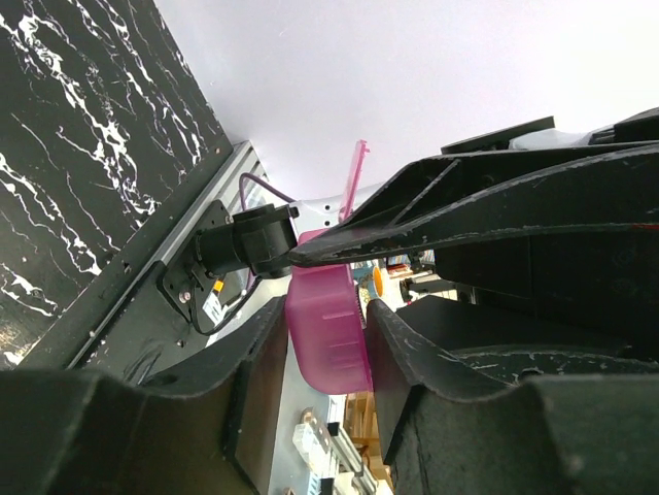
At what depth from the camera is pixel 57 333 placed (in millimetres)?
334

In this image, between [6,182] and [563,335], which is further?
[6,182]

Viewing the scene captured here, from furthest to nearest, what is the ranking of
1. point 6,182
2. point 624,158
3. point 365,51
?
point 365,51 > point 6,182 > point 624,158

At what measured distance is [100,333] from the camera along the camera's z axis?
0.374 meters

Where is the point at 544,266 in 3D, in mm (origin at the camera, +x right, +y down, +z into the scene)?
(81, 6, 152)

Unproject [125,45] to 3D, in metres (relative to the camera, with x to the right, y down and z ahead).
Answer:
(-0.257, -0.256, 0.495)

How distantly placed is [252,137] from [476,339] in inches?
27.41

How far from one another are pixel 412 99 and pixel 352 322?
2.157 ft

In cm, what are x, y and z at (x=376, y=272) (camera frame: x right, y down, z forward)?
(11.9, 5.6, 105.3)

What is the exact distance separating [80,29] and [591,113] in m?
0.772

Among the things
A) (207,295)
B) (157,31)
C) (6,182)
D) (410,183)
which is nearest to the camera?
(410,183)

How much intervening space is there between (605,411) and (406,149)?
0.768 meters

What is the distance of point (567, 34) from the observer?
0.616m

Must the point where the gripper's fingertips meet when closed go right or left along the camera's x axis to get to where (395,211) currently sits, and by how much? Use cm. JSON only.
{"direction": "right", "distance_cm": 2.8}

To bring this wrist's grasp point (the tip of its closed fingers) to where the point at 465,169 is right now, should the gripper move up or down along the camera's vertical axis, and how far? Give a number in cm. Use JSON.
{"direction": "up", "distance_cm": 5.2}

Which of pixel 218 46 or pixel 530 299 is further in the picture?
pixel 218 46

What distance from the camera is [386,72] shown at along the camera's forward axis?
676 millimetres

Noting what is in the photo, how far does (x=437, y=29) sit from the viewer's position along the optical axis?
628 mm

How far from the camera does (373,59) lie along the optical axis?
664mm

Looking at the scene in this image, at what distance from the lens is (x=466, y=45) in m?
0.639

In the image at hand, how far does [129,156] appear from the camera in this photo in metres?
0.458

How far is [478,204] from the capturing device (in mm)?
130

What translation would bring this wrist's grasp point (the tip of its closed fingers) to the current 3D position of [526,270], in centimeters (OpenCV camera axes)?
(7.9, -1.2, 0.9)

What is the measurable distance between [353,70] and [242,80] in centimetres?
19.6

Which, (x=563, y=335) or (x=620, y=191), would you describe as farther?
(x=563, y=335)

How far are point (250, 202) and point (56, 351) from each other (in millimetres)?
429

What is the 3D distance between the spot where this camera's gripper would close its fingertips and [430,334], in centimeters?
4.8
